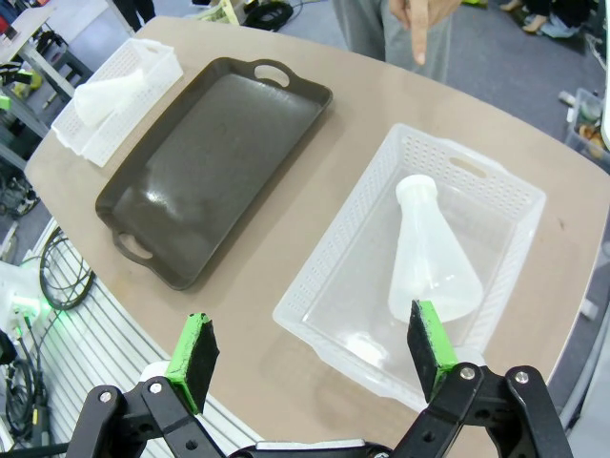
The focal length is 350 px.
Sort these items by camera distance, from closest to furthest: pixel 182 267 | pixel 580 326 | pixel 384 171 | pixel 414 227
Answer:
pixel 414 227 < pixel 384 171 < pixel 182 267 < pixel 580 326

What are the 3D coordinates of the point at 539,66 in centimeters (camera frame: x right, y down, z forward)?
(135.2, -98.7, 150.0)

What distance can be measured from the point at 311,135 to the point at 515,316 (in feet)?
1.296

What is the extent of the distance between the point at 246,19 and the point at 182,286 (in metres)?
2.181

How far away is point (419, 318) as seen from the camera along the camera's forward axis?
0.402ft

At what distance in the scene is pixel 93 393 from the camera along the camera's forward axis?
3.16 inches

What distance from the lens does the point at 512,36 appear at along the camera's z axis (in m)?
1.610

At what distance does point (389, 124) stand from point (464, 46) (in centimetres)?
167.7

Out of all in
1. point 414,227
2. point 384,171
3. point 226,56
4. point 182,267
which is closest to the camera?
point 414,227

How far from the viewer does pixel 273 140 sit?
537mm

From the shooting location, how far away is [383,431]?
360mm

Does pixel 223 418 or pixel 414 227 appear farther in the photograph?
pixel 223 418

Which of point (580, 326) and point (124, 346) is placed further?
point (580, 326)

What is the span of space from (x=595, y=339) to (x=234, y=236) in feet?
4.736

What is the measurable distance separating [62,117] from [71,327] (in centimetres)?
49.4

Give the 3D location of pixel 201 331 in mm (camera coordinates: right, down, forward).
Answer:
(-39, 35, 121)

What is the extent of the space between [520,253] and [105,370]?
771mm

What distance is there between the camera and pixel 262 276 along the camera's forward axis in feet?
1.524

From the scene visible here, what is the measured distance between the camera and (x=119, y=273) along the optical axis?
1.711 ft

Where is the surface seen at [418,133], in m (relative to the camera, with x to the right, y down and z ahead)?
(0.142, -0.131, 0.406)

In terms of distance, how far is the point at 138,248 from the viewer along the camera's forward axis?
1.712ft

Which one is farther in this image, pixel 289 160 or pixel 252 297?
pixel 289 160

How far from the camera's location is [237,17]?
192.4 centimetres
